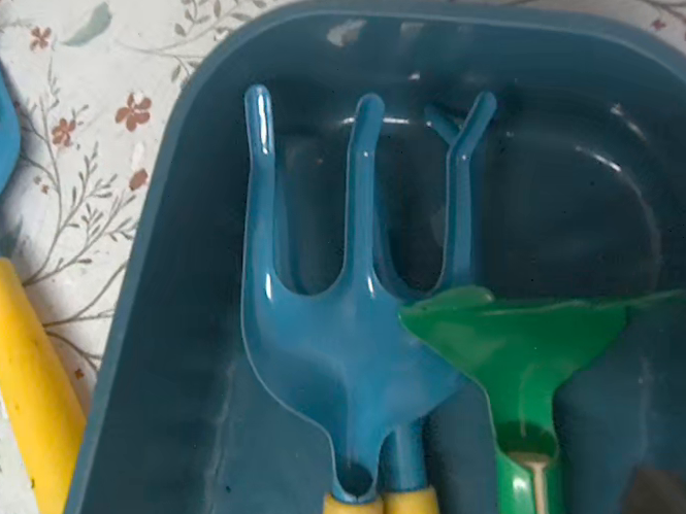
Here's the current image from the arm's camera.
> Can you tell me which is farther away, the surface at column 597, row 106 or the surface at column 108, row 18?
The surface at column 108, row 18.
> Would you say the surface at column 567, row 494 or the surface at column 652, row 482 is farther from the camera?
The surface at column 567, row 494.
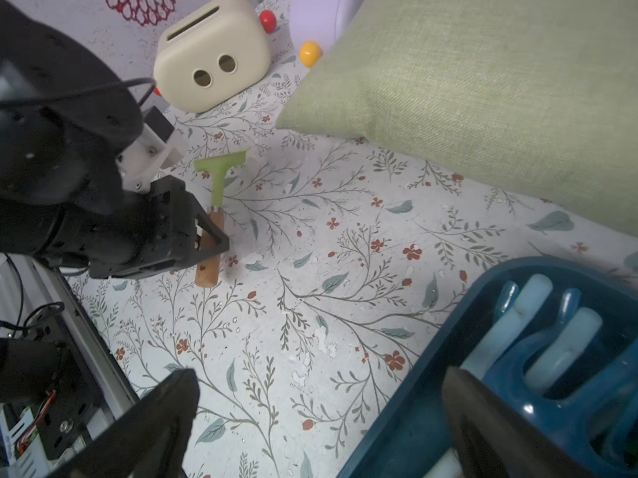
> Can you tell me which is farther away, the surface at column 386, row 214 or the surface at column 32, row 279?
The surface at column 32, row 279.
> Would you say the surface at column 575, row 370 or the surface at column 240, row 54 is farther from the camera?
The surface at column 240, row 54.
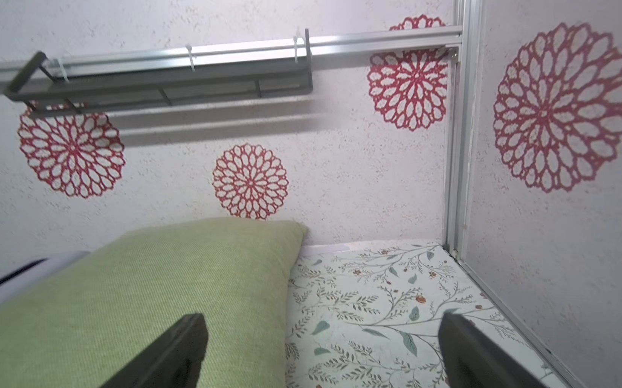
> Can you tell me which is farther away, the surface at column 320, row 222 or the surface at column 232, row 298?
The surface at column 320, row 222.
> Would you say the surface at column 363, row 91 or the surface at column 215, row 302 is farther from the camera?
The surface at column 363, row 91.
